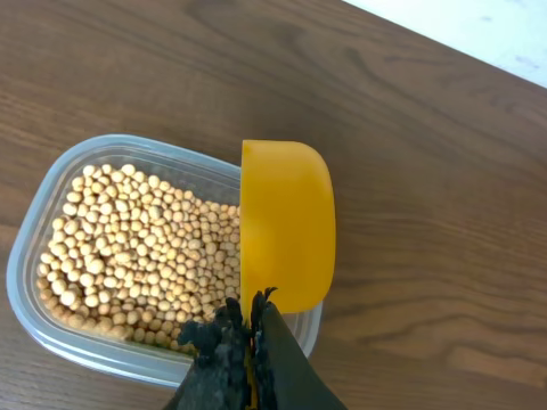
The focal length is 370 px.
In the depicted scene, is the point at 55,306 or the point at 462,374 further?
the point at 462,374

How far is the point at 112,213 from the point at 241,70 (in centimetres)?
19.6

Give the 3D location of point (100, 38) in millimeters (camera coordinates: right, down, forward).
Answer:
(-144, -139, 293)

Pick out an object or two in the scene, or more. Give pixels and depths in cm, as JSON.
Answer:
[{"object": "yellow scoop", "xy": [286, 223], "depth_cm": 11.0}]

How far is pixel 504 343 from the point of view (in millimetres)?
341

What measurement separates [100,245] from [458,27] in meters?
0.450

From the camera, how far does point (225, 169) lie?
21.9cm

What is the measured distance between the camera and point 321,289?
11.7 centimetres

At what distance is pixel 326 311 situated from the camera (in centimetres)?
28.8

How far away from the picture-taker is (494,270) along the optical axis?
36.5cm

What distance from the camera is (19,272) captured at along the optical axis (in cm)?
15.9

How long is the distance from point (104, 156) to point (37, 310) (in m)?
0.085

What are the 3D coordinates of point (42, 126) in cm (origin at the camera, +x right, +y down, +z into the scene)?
(-16.8, -5.7, 25.2)

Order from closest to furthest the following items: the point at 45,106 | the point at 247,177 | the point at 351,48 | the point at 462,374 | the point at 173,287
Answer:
the point at 247,177
the point at 173,287
the point at 45,106
the point at 462,374
the point at 351,48

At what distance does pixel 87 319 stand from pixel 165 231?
2.50 inches

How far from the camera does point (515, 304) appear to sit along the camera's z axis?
36.0 centimetres

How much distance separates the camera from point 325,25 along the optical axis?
15.50 inches

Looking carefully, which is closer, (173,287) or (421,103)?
(173,287)
